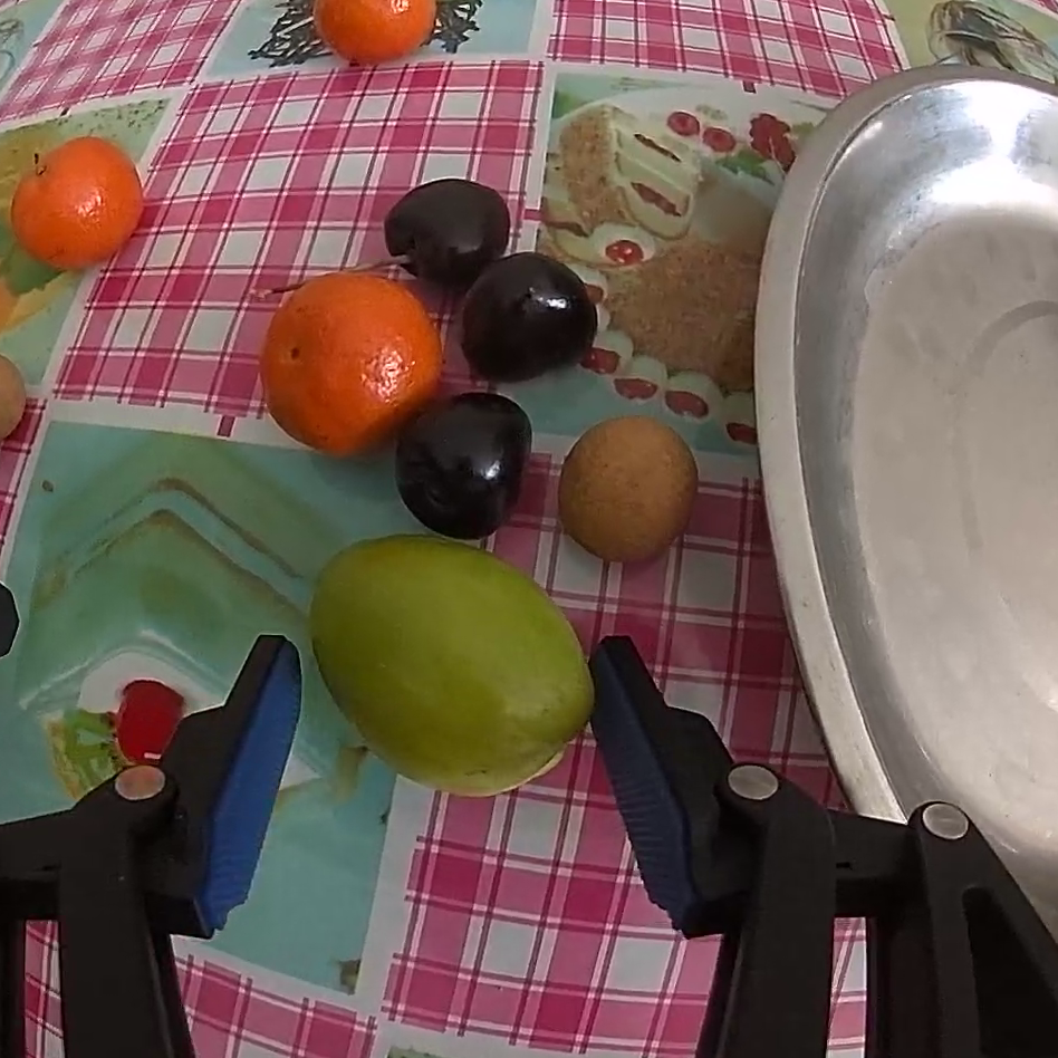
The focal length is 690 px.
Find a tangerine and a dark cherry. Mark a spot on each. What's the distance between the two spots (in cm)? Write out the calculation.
Tangerine: at (350, 352), depth ~ 12.1 cm
Dark cherry: at (462, 452), depth ~ 11.9 cm
Offset in the image plane ~ 2.7 cm
Depth offset = 12.1 - 11.9 = 0.2 cm
Total distance = sqrt(offset in the image plane**2 + depth offset**2) = sqrt(2.7**2 + 0.2**2) = 2.7 cm
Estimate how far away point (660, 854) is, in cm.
7.1
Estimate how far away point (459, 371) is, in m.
0.149
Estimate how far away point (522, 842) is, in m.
0.116
